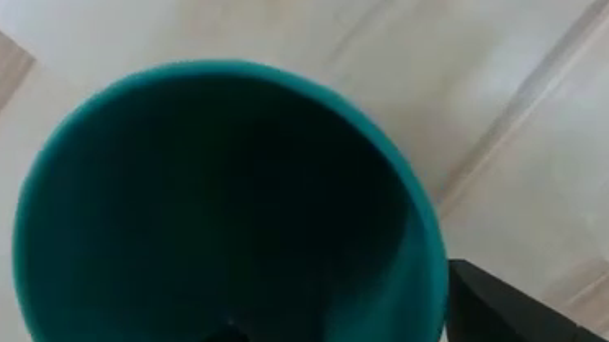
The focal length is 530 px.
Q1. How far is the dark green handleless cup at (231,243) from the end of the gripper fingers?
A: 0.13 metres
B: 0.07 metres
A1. B

